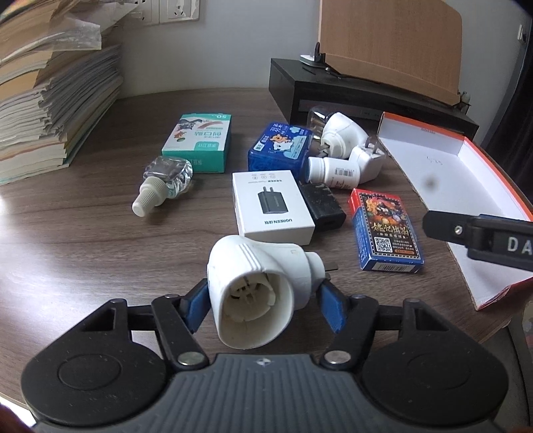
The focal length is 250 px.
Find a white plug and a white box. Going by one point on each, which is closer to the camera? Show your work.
White plug: pixel (253, 290), depth ~ 13.0 cm
White box: pixel (271, 207), depth ~ 20.4 cm
Comparison: 13.0 < 20.4
Closer: white plug
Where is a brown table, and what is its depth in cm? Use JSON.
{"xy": [83, 253], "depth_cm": 18.4}
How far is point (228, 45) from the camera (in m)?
0.423
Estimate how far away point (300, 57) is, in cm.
41.9
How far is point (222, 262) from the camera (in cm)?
11.3
